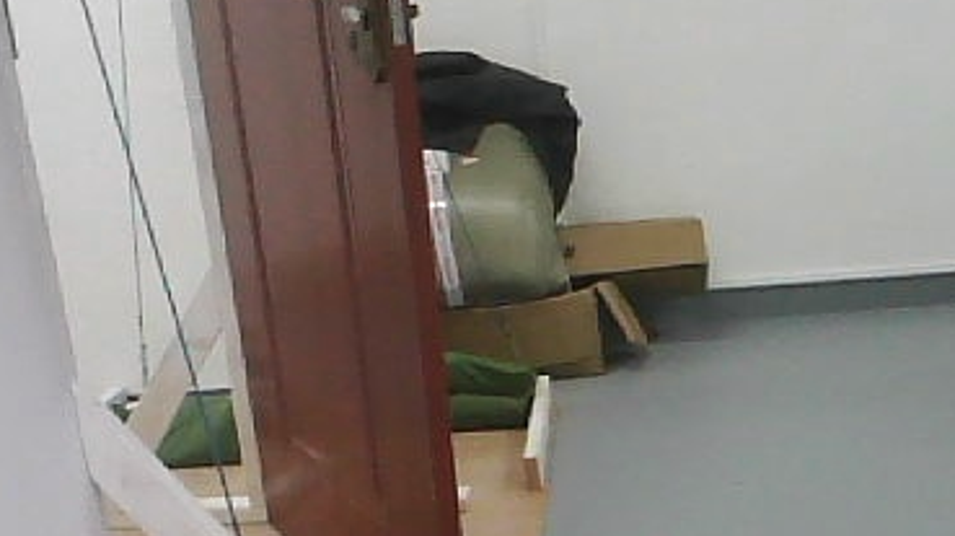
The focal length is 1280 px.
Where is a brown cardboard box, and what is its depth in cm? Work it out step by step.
Location: (650, 255)
Edges: (631, 220), (635, 295)
Span in pixels = sqrt((635 - 631)**2 + (295 - 220)**2) = 75 px
True span ~ 22.3 cm
Depth = focal length * true span / span in pixels = 1280 * 22.3 / 75 = 380.6 cm
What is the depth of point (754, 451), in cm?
290.1
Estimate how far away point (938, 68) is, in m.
3.794
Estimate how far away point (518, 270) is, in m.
3.487
